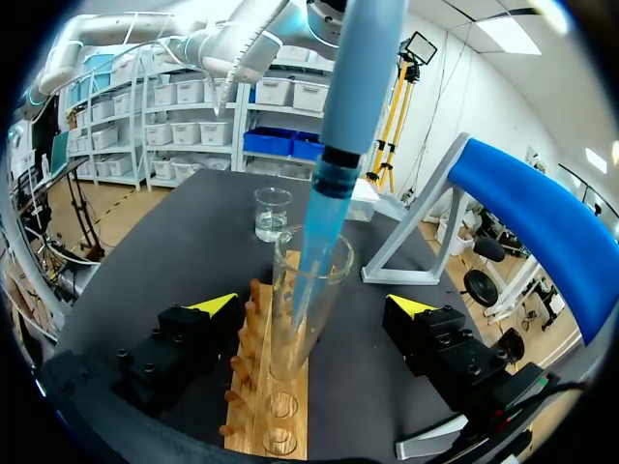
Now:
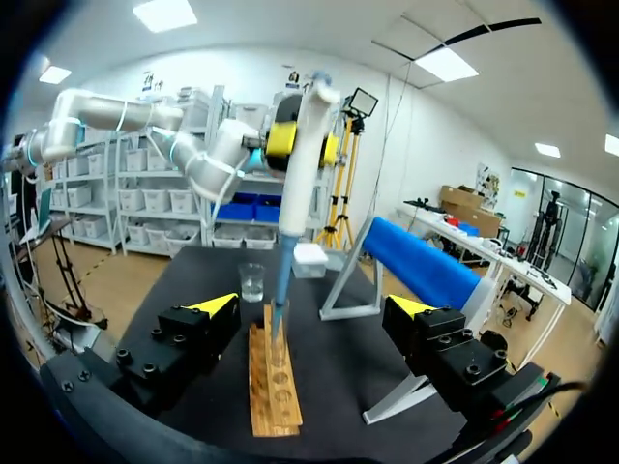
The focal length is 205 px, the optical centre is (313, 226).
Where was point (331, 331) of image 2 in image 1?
[376, 300]
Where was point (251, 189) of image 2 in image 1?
[291, 125]
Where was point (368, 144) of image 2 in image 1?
[422, 96]
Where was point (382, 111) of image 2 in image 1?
[438, 66]
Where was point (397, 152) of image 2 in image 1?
[451, 111]
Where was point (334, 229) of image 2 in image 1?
[376, 176]
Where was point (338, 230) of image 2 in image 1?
[381, 179]
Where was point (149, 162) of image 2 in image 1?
[179, 96]
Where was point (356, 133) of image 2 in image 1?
[410, 81]
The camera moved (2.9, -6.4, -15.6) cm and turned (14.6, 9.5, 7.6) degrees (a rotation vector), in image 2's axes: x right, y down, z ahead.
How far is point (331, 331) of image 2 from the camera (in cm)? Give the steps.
Match in image 1: (376, 300)
Lens distortion: too large to triangulate
Estimated depth ≈ 43.0 cm
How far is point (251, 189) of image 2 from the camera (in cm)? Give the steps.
Match in image 1: (291, 125)
Lens distortion: too large to triangulate
Estimated depth ≈ 231.1 cm
